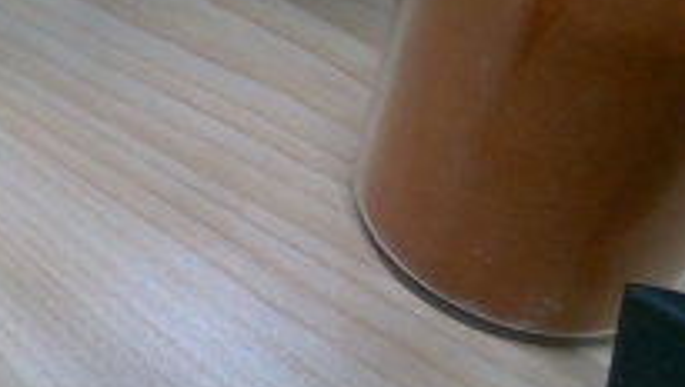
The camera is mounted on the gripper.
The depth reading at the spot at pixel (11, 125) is 5.6in.
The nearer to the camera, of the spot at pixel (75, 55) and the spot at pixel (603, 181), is the spot at pixel (603, 181).
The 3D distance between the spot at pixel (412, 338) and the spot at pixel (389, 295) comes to 0.4in.
